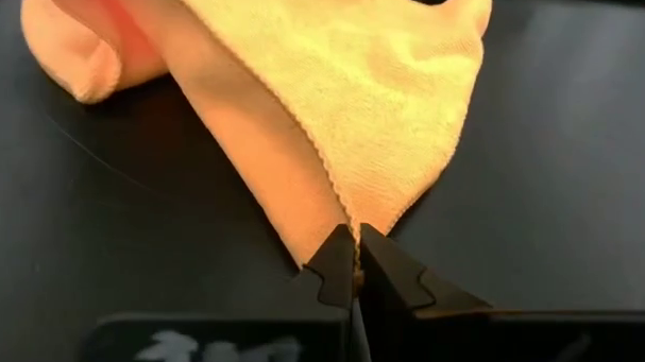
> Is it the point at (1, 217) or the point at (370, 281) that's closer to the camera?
the point at (370, 281)
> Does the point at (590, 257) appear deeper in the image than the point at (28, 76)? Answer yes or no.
no
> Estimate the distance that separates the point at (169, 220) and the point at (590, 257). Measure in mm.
168 millimeters
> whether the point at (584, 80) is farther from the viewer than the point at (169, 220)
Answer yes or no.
yes
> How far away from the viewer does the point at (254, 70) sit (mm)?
145 millimeters
